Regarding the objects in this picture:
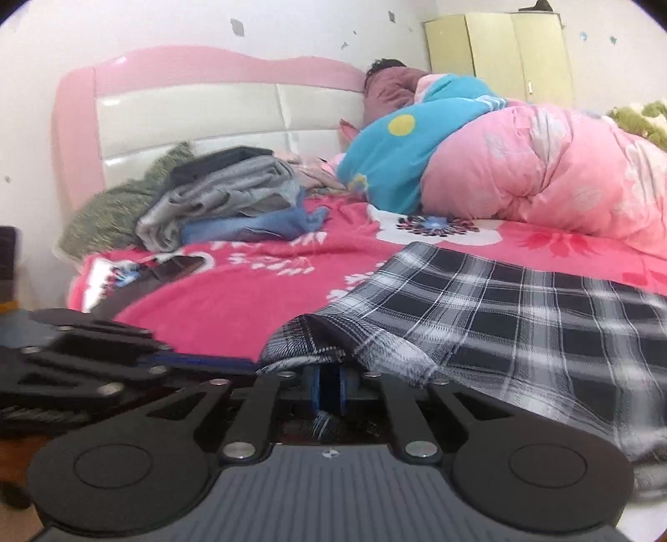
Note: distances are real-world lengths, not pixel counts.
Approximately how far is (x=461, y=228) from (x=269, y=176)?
0.350 meters

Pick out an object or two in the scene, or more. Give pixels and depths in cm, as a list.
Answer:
- pink headboard [200,109]: 78.0 cm
- plaid garment [500,316]: 19.5 cm

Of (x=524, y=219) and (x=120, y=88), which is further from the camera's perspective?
(x=120, y=88)

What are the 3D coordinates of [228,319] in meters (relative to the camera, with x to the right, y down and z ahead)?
(-0.086, 0.028, 0.253)

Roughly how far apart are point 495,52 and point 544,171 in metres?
1.921

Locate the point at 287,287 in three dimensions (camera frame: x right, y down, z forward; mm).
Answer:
(-42, 2, 304)

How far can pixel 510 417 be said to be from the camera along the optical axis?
60 mm

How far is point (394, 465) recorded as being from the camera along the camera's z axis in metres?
0.051

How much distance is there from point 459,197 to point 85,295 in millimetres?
613

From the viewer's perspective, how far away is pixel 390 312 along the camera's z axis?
0.213 m

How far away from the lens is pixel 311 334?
5.67 inches

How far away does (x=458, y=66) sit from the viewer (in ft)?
5.472

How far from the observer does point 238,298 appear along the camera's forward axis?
0.951 feet

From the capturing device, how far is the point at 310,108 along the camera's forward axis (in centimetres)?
108.1

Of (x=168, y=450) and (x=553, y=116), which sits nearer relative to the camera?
(x=168, y=450)

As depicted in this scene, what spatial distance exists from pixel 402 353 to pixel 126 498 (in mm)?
113

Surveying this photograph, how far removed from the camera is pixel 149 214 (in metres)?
0.429

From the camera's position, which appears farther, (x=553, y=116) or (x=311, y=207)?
(x=311, y=207)
